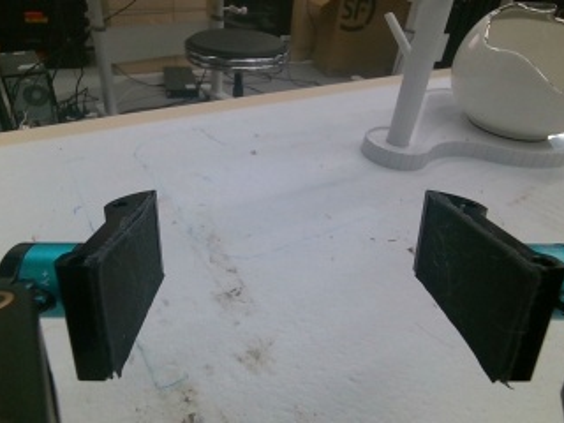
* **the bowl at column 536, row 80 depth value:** 32.3 cm
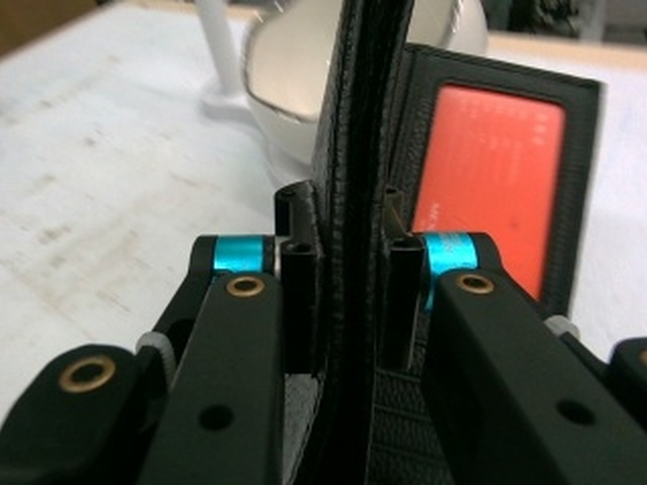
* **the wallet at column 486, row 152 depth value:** 16.4 cm
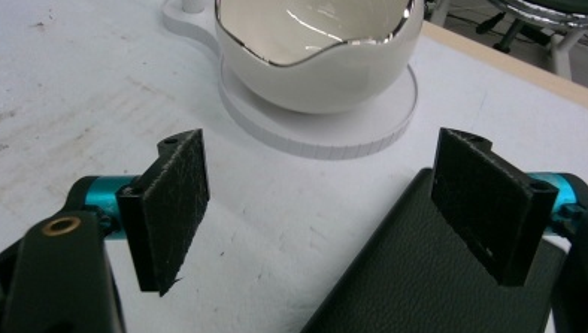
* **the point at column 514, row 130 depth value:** 27.6 cm
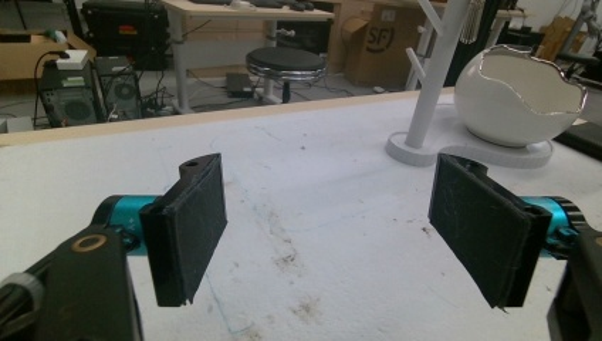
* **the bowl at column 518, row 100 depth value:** 32.8 cm
